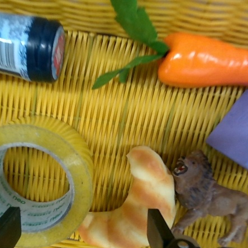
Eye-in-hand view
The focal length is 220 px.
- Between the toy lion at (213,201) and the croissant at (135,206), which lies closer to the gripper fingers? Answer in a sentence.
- Between the toy lion at (213,201) and the croissant at (135,206), my fingertips are closest to the croissant.
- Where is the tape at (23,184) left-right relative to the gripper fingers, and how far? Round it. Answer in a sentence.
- The lateral shift required before the jaws line up with the tape at (23,184) is 7 centimeters left.
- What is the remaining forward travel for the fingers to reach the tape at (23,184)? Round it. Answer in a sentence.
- The along-axis distance from the fingertips to the tape at (23,184) works out to 7 centimeters.
